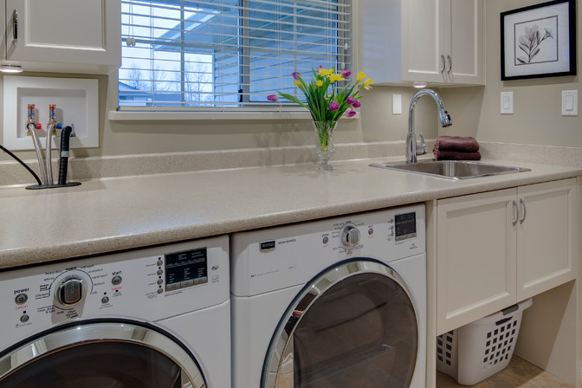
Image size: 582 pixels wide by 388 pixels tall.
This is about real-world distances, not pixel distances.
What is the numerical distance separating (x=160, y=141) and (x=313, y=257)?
950 millimetres

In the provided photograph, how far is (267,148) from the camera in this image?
2.07m

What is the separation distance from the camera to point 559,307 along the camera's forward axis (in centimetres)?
213

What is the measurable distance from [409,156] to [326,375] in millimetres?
1249

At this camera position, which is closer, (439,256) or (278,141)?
(439,256)

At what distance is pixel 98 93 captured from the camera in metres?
1.66

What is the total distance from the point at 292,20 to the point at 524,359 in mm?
2146

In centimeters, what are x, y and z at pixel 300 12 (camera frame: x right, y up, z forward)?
(5, 95, 218)

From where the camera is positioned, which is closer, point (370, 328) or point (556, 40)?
point (370, 328)

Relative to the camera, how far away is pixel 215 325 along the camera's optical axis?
107cm

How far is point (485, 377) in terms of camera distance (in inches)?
83.9

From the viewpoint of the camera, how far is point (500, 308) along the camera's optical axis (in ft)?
5.72

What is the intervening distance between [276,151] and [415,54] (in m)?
0.86

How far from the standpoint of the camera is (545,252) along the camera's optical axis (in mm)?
1884

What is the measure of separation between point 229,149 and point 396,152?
1027mm

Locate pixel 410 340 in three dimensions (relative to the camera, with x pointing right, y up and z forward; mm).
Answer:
(398, -482, 1460)

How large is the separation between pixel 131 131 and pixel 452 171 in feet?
5.36

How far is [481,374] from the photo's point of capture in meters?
2.09

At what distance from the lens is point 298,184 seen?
158cm

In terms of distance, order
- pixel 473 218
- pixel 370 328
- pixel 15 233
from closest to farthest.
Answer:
pixel 15 233 < pixel 370 328 < pixel 473 218

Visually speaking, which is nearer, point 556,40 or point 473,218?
point 473,218

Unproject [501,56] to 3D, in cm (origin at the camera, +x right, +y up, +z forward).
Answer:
(114, 75, 227)

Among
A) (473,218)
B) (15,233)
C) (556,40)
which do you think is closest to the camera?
(15,233)
